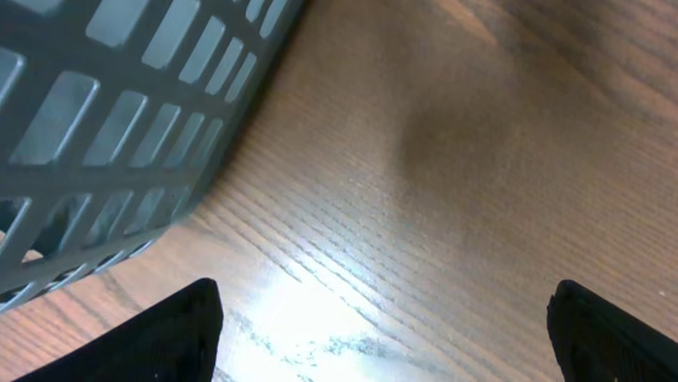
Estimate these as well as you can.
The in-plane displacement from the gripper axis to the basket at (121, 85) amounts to 76 mm left and 41 mm up.
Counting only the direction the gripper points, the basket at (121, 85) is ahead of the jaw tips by 44 mm.
